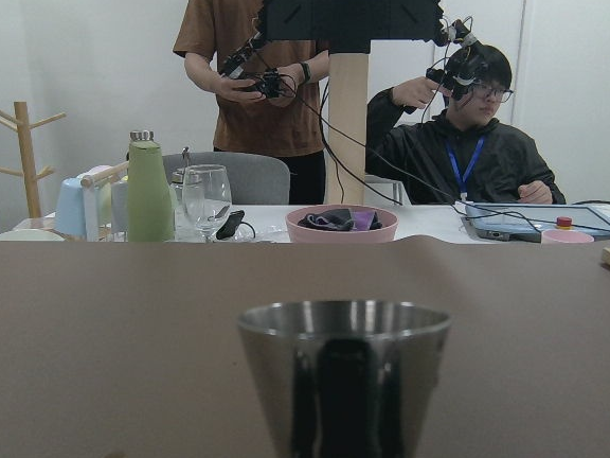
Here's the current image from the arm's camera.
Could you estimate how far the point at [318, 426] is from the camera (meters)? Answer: Around 0.13 m
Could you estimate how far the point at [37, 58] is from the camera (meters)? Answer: Around 2.43 m
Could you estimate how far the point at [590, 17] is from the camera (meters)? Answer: Around 2.49 m
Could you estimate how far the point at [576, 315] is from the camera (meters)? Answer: Around 0.47 m
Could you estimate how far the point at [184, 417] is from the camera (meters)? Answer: Around 0.33 m
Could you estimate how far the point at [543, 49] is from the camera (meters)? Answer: Around 2.52 m
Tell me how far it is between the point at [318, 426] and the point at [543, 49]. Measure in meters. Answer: Around 2.85 m
